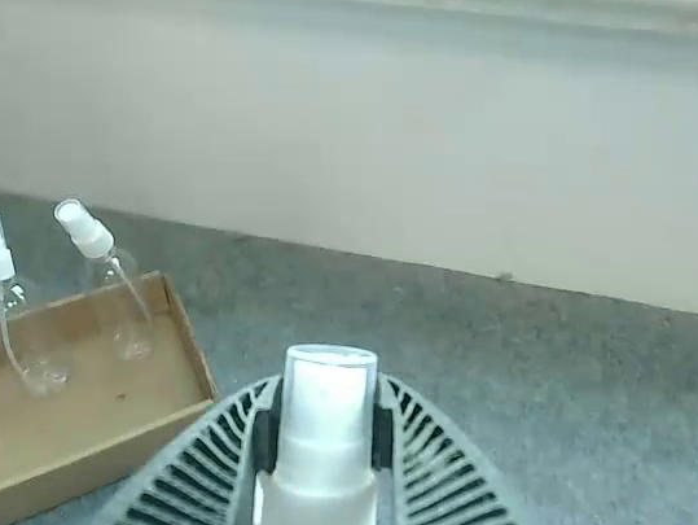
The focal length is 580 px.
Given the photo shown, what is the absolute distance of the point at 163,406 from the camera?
44.1cm

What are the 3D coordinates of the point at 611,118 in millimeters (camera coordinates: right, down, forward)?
(190, -104, 424)

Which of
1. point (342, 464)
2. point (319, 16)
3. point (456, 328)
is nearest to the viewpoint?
point (342, 464)

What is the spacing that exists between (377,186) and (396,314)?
4.54 inches

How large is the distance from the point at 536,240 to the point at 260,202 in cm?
26.1

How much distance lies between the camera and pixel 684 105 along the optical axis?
0.402 meters

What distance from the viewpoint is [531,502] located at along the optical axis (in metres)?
0.381

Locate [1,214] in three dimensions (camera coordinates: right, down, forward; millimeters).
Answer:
(-372, -51, 634)

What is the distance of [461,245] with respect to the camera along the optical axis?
534 millimetres

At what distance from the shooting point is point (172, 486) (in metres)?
0.091

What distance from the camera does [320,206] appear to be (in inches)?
21.83

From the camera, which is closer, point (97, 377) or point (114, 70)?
point (97, 377)

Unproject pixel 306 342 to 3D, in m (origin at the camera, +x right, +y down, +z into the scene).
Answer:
(-0.036, 0.068, 0.489)

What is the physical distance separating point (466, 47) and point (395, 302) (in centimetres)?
21.9

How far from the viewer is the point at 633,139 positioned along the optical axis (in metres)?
0.428

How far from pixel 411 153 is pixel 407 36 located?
95 mm

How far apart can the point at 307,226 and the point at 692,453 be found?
0.371 m

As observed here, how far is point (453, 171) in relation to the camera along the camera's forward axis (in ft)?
1.606

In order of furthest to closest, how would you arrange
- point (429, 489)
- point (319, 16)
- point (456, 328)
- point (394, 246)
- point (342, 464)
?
point (394, 246) > point (456, 328) > point (319, 16) > point (342, 464) > point (429, 489)

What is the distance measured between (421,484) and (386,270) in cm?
46.2

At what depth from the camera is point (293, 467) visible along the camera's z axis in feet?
0.387

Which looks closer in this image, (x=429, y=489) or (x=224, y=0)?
(x=429, y=489)

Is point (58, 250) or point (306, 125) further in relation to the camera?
point (58, 250)
